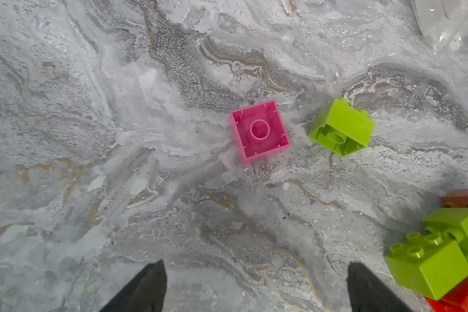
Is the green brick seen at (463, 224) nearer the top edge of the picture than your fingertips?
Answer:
Yes.
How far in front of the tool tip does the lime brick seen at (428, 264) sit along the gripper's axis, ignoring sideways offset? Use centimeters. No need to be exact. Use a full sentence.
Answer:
Along the gripper's pointing direction, the lime brick seen at (428, 264) lies ahead of the fingertips by 3 centimetres.
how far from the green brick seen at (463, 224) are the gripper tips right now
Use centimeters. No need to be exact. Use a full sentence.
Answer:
The green brick seen at (463, 224) sits 14 centimetres from the gripper's fingertips.
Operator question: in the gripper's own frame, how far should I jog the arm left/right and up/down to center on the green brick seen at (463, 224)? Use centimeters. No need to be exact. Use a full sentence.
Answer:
To line the gripper up with the green brick seen at (463, 224) in its own frame, it should move 13 centimetres right and 2 centimetres down.
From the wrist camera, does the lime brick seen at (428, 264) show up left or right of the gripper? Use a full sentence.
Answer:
To line up with the lime brick seen at (428, 264), the gripper must shift right.
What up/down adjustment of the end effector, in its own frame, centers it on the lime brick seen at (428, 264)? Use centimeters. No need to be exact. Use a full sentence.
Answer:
In gripper coordinates, the vertical correction needed to align with the lime brick seen at (428, 264) is 4 centimetres down.
